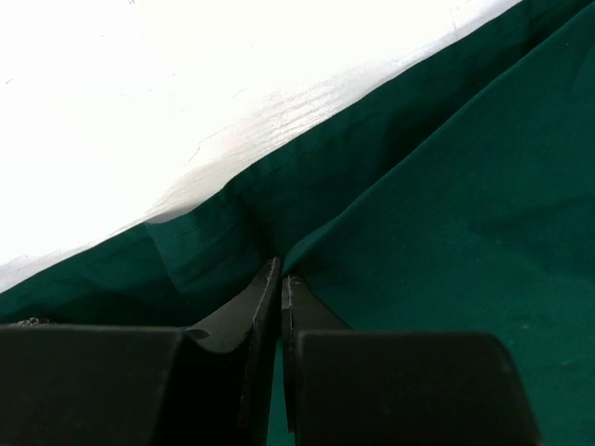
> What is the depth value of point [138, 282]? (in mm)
roughly 220 millimeters
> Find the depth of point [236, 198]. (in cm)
roughly 18.4 centimeters
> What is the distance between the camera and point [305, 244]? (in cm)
roughly 18.3 centimeters
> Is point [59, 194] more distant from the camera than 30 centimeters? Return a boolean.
false
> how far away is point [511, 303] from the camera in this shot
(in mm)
roughly 182 millimeters
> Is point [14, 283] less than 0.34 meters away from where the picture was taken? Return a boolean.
true
